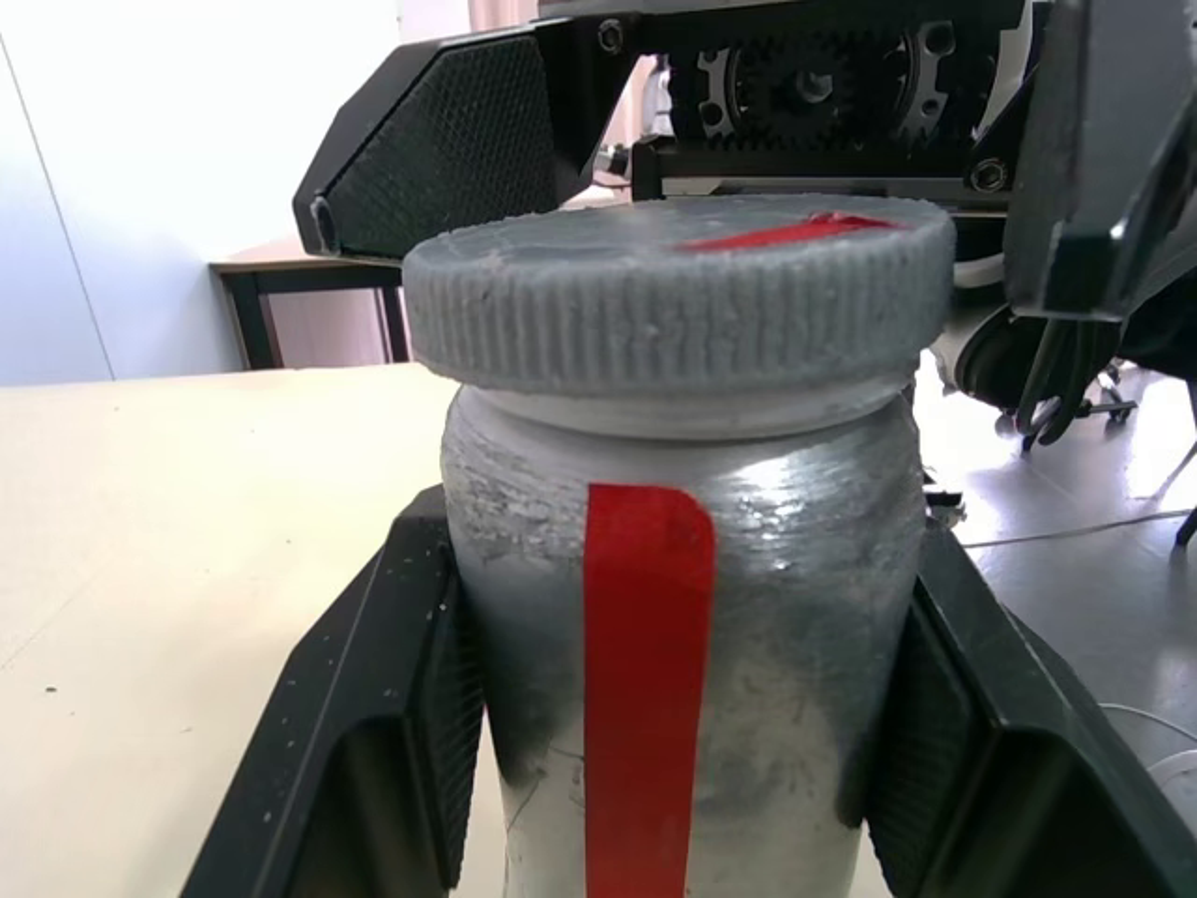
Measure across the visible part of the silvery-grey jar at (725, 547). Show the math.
Physical size: about 4.2 cm
Edges: (453, 547), (915, 547)
Size in the image = 915 - 453 = 462 px
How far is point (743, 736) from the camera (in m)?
0.06
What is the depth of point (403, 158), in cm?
9.0
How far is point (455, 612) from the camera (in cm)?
7.0
